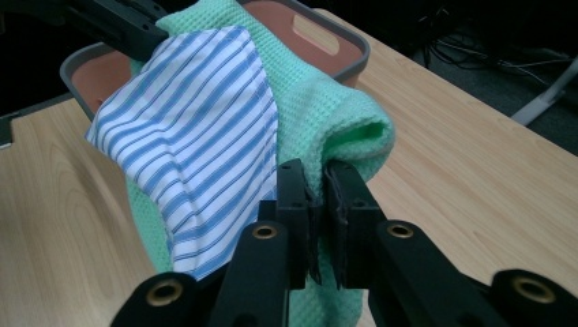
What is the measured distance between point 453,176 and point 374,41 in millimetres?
270

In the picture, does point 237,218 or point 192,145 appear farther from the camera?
point 192,145

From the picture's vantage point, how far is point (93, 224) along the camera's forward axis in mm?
279

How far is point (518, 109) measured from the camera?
1.400 metres

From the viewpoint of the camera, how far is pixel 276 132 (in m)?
0.135

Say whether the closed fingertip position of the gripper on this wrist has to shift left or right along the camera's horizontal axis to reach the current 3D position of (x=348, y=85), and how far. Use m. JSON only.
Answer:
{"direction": "right", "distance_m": 0.053}

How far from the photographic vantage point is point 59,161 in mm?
321

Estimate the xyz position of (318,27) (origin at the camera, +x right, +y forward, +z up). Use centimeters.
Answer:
(3.7, 36.1, 16.6)

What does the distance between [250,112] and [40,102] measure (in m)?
1.416

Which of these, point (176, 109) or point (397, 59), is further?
point (397, 59)

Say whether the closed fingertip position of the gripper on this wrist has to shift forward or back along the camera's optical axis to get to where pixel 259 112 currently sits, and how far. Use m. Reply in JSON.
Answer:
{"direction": "forward", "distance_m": 0.027}

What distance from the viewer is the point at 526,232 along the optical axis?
28.6 cm

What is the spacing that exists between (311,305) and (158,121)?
0.392ft

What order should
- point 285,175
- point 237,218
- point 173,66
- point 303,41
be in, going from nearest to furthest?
point 285,175 → point 237,218 → point 173,66 → point 303,41

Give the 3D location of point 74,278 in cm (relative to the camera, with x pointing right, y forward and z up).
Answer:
(-18.1, 24.9, -9.8)

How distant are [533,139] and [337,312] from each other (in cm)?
39.9

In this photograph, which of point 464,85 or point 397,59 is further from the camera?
point 464,85

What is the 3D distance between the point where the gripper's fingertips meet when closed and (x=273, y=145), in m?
0.029

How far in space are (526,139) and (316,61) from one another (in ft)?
0.908

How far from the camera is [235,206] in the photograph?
0.125m

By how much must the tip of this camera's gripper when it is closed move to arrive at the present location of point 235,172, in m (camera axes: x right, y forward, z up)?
(-0.033, 0.021, 0.002)

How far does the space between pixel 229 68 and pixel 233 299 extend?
12.3cm

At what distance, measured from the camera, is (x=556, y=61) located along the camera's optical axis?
59.10 inches

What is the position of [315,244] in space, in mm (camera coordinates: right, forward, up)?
(8, 88, -24)

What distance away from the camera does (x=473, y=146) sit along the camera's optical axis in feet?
1.155

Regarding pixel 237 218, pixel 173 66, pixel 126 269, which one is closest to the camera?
pixel 237 218

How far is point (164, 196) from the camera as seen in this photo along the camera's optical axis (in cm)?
12.5
